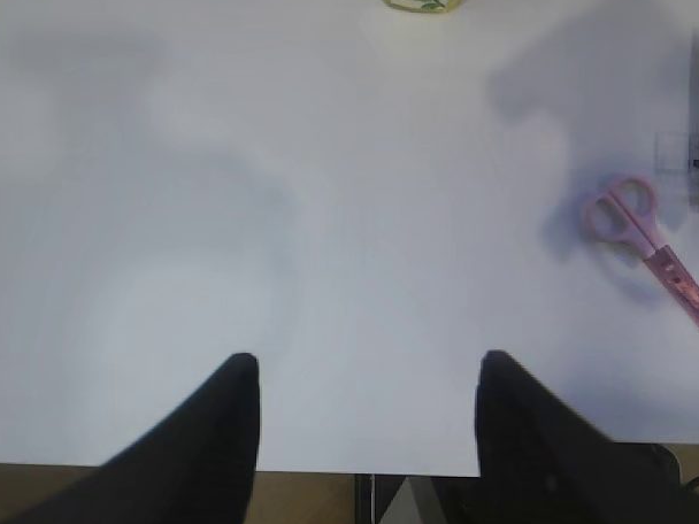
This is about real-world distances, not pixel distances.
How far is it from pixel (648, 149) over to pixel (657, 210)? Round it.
4 cm
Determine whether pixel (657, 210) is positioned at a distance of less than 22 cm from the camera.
no
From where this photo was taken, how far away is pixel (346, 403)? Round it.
38 cm
